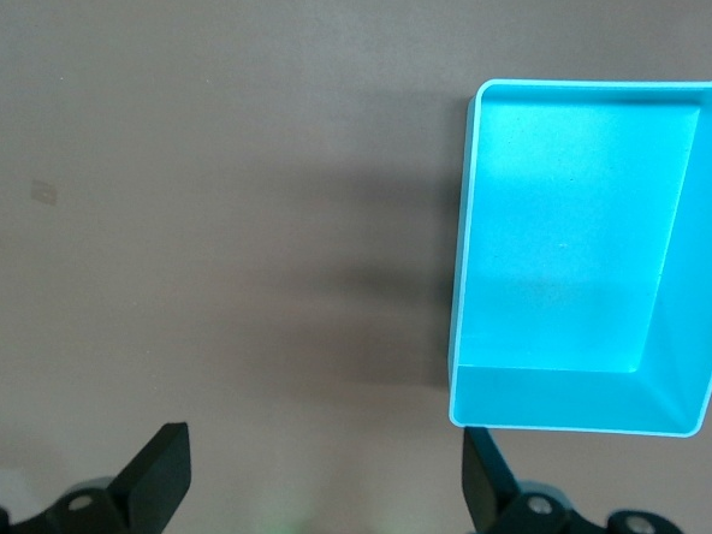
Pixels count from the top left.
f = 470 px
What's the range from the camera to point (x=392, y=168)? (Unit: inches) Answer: 18.8 in
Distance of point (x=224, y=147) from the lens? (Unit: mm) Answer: 483 mm
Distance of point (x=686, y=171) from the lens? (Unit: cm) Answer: 45.8 cm
